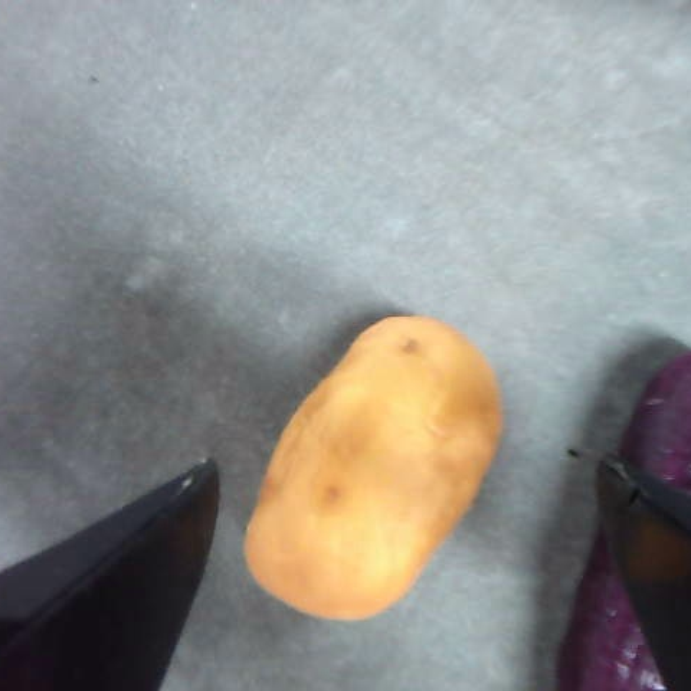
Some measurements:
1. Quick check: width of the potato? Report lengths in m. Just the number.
0.056
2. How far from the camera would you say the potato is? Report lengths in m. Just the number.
0.175
